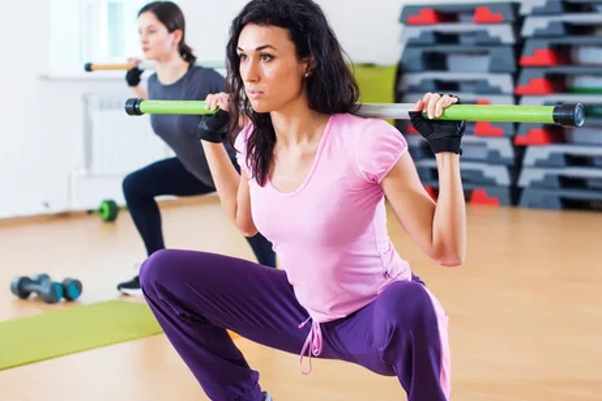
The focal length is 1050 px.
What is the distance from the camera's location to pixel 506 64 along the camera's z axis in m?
6.79

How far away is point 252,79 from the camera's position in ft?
6.86

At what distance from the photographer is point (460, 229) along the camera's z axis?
6.42 ft

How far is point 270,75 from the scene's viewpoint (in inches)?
82.1

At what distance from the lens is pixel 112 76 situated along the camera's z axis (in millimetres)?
6272

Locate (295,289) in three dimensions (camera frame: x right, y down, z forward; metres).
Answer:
(-0.01, 0.19, 2.21)

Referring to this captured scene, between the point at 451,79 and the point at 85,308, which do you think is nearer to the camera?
the point at 85,308

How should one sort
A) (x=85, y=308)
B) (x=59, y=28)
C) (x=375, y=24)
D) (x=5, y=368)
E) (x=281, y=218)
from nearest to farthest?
(x=281, y=218)
(x=5, y=368)
(x=85, y=308)
(x=59, y=28)
(x=375, y=24)

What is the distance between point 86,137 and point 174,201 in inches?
33.9

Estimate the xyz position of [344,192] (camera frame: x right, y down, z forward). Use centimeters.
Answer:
(8, -2, 205)

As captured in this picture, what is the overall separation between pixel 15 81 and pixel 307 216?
4.01 m

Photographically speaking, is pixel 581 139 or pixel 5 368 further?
pixel 581 139

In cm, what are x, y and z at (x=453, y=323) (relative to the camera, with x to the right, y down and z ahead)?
(52, 42, 356)

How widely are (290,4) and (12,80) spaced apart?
3.92 meters

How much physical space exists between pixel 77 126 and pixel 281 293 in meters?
4.12

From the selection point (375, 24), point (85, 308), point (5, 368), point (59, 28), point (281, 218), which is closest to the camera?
point (281, 218)

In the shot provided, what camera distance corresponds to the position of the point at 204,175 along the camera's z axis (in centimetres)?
378

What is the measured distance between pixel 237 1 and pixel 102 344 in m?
4.23

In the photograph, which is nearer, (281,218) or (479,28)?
(281,218)

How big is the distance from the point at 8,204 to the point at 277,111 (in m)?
3.94

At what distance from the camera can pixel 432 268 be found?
4564 millimetres

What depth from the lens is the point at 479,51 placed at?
6990 mm

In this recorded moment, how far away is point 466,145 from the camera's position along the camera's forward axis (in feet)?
23.1
